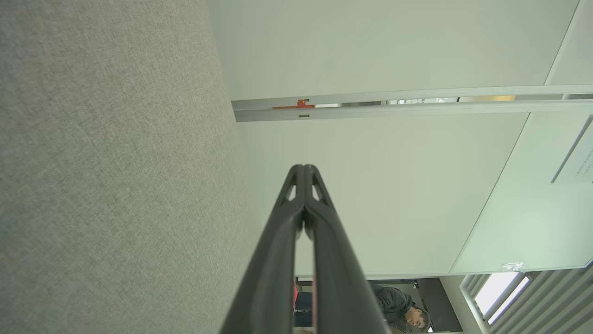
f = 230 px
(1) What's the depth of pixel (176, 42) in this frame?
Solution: I'd estimate 243 mm.
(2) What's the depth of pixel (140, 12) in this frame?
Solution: I'd estimate 192 mm.
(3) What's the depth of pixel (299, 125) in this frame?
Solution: I'd estimate 779 mm.
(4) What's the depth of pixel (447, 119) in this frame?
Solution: I'd estimate 734 mm.
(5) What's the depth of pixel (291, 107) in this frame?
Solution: I'd estimate 751 mm.
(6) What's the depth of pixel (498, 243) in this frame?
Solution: I'd estimate 1036 mm.
